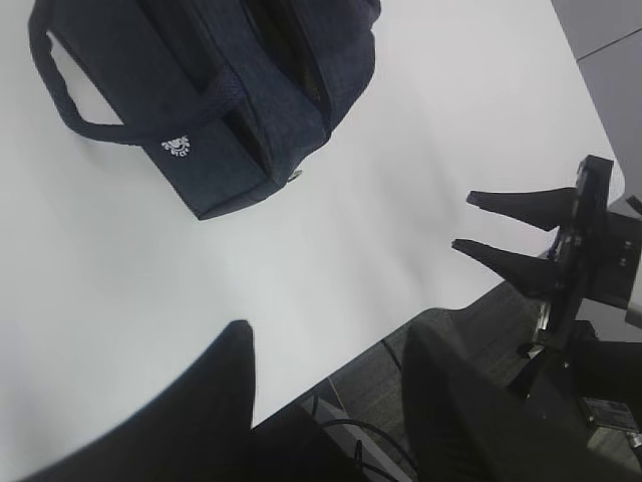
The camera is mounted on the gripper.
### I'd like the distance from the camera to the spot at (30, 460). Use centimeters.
The camera is 35.8 cm from the spot at (30, 460).

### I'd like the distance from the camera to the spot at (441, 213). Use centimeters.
The camera is 58.3 cm from the spot at (441, 213).

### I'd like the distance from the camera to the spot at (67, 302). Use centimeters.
The camera is 38.3 cm from the spot at (67, 302).

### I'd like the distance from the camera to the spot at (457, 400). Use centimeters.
The camera is 8.2 cm from the spot at (457, 400).

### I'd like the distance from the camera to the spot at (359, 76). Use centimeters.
The camera is 35.8 cm from the spot at (359, 76).

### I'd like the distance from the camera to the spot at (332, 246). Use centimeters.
The camera is 50.4 cm from the spot at (332, 246).

